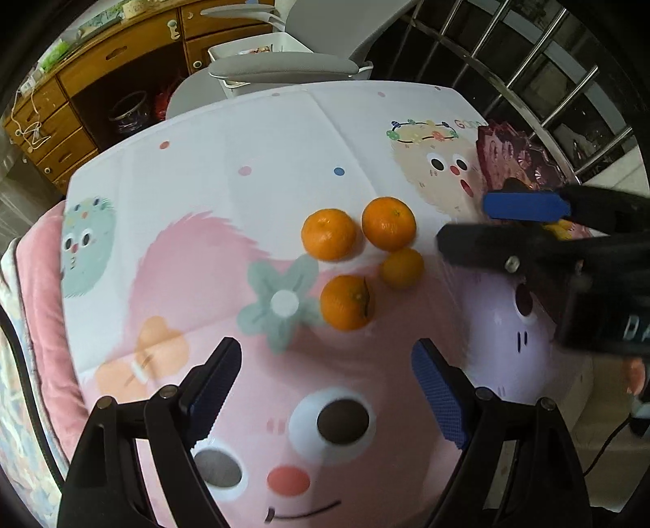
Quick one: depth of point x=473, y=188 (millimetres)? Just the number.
258
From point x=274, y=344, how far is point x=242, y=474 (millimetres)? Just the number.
116
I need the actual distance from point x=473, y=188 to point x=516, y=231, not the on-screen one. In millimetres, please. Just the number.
239
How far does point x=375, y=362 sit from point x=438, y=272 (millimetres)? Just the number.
102
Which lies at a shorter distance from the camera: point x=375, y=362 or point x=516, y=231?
point x=516, y=231
